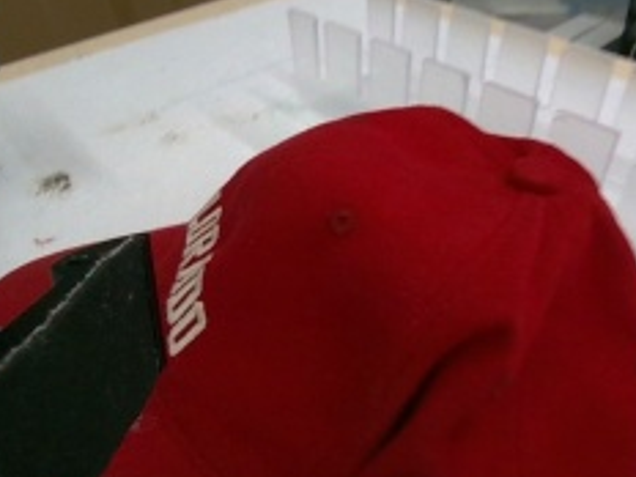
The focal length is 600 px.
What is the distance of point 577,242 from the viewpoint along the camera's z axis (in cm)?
16.4

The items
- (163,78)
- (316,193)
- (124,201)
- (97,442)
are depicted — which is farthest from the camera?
(163,78)

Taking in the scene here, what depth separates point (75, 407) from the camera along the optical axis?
7.3 centimetres

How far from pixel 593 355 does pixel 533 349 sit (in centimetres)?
2.2

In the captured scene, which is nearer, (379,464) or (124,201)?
(379,464)

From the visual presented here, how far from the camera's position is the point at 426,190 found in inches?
6.32

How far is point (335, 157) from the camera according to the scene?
0.561ft

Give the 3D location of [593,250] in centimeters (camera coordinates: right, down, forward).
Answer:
(8.0, 0.4, 16.7)

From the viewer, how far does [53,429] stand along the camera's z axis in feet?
0.227

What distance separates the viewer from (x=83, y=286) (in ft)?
0.247

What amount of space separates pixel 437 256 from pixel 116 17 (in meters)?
1.907

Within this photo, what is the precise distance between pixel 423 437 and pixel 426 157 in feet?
0.270

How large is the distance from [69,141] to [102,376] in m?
0.356

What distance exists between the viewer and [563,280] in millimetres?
160

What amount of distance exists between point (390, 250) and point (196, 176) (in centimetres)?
22.8

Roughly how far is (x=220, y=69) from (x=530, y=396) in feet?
1.248

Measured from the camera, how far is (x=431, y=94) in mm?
300

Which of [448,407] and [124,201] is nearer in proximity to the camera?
[448,407]

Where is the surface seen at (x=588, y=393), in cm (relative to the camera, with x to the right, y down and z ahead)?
(7.2, 4.1, 15.2)

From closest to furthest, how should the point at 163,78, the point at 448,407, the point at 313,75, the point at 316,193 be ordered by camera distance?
the point at 448,407 → the point at 316,193 → the point at 313,75 → the point at 163,78

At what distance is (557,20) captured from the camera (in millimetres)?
2199

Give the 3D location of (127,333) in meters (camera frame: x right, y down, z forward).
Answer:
(-0.026, 0.013, 0.086)

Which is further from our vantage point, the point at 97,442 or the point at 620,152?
the point at 620,152
